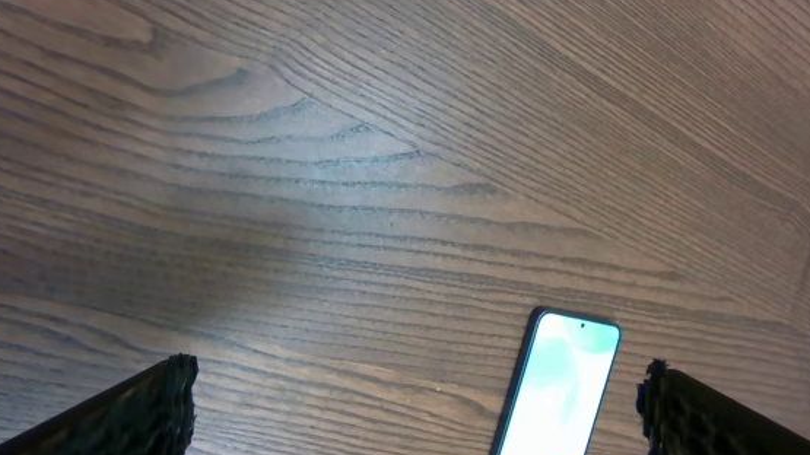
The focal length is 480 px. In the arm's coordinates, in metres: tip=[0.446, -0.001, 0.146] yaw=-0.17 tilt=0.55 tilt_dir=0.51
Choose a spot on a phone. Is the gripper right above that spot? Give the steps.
Phone: pixel (571, 341)
Going straight down, the gripper lands at: (288, 254)
Gap right in the picture: about 0.176 m
Gap up in the picture: about -0.068 m
Picture right, in the arm's axes = (cos(yaw), sin(yaw)) = (cos(-0.17), sin(-0.17)) = (0.986, -0.169)
Picture up, in the arm's axes = (-sin(yaw), cos(yaw)) = (0.169, 0.986)
Move = gap right * picture right + gap up * picture up = 0.176 * (0.986, -0.169) + (-0.068) * (0.169, 0.986) = (0.162, -0.097) m
Goal = tip + move = (0.446, -0.001) + (0.162, -0.097) = (0.608, -0.098) m
Length of the move = sqrt(0.162^2 + (-0.097)^2) = 0.189 m
Lined up (within 0.02 m)? 0.189 >= 0.02, so no
